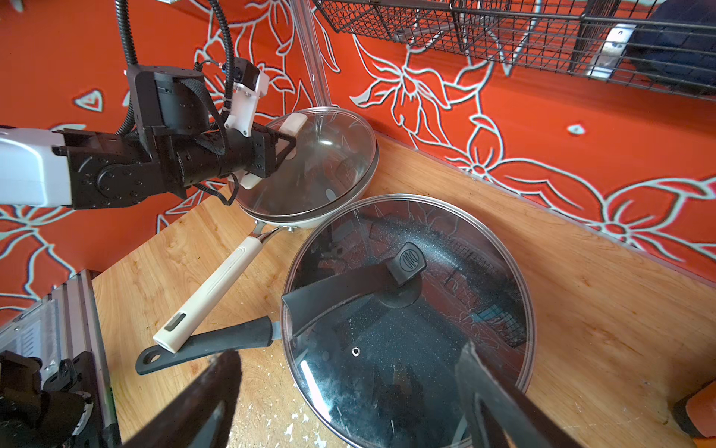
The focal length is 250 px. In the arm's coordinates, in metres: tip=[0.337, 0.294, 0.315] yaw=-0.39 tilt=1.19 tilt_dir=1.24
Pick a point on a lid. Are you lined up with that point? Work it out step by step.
Lid: at (374, 358)
Where the gripper would land if lowered straight down: (383, 418)
Error right in the image ≈ -0.006 m
Error up in the image ≈ 0.049 m
Image right, in the arm's axes = (cos(yaw), sin(yaw)) = (cos(-0.39), sin(-0.39)) = (0.925, -0.380)
Image up, in the arm's axes = (-sin(yaw), cos(yaw)) = (0.380, 0.925)
Move = error right × image right + error up × image up = -0.006 × (0.925, -0.380) + 0.049 × (0.380, 0.925) = (0.013, 0.048) m
Goal = tip + move = (0.337, 0.294) + (0.013, 0.048) = (0.350, 0.342) m
Length of the move = √(0.013² + 0.048²) = 0.050 m
Lined up (within 0.02 m)? 0.050 ≥ 0.02, so no
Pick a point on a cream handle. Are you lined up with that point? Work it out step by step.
Cream handle: at (172, 335)
Where the gripper would land if lowered straight down: (383, 418)
Error right in the image ≈ -0.250 m
Error up in the image ≈ 0.076 m
Image right, in the arm's axes = (cos(yaw), sin(yaw)) = (cos(-0.39), sin(-0.39)) = (0.925, -0.380)
Image up, in the arm's axes = (-sin(yaw), cos(yaw)) = (0.380, 0.925)
Move = error right × image right + error up × image up = -0.250 × (0.925, -0.380) + 0.076 × (0.380, 0.925) = (-0.202, 0.165) m
Goal = tip + move = (0.337, 0.294) + (-0.202, 0.165) = (0.135, 0.459) m
Length of the move = √((-0.202)² + 0.165²) = 0.261 m
Lined up (within 0.02 m)? 0.261 ≥ 0.02, so no
